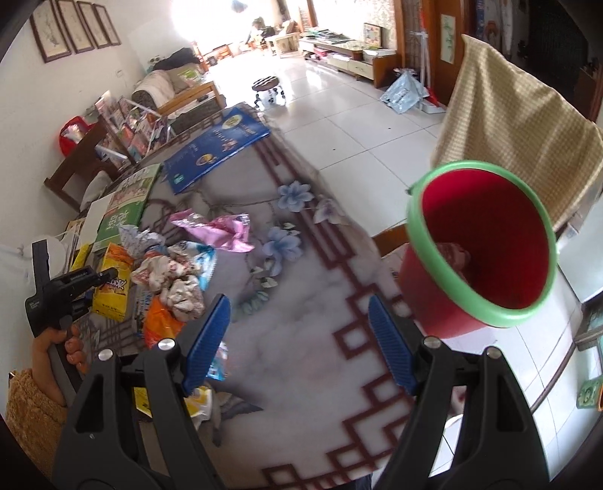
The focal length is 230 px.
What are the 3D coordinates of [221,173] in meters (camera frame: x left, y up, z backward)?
(0.160, 0.130, -0.445)

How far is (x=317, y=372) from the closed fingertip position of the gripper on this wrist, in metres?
0.149

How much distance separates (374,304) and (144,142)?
5.375 feet

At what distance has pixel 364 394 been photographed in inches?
7.83

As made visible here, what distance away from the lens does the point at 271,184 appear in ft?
1.286

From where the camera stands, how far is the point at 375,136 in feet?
5.087

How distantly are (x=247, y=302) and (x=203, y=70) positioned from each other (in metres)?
3.583

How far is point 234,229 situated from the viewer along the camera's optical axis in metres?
0.300

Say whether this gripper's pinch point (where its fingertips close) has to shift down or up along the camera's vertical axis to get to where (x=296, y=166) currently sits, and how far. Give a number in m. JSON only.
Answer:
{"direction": "up", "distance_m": 0.161}

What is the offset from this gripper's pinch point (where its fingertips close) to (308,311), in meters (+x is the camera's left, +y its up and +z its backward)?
(-0.009, -0.052, -0.136)

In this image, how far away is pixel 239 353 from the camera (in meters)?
0.253

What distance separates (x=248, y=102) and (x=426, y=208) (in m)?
2.657

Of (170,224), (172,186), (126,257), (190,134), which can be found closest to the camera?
(126,257)

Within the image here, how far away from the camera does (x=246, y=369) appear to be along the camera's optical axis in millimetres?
240

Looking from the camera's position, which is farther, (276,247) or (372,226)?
(372,226)

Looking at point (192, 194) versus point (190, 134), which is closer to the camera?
point (192, 194)

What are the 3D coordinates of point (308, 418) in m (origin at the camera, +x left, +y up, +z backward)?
(-0.010, -0.199, -0.196)

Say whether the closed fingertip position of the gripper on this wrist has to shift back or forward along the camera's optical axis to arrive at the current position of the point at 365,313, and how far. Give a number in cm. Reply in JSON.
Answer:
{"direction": "forward", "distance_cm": 11.9}

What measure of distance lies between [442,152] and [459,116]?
117 mm

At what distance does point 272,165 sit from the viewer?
420 millimetres

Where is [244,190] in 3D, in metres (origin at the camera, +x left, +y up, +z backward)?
(0.099, 0.083, -0.401)

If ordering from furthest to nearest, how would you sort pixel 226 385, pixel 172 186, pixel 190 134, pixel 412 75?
pixel 412 75 > pixel 190 134 > pixel 172 186 > pixel 226 385

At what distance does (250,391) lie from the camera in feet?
0.738

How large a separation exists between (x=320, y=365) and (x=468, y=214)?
344 mm

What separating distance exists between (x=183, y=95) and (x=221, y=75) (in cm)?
265.0

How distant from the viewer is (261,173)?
41.4 centimetres

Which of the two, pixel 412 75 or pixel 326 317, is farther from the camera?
pixel 412 75
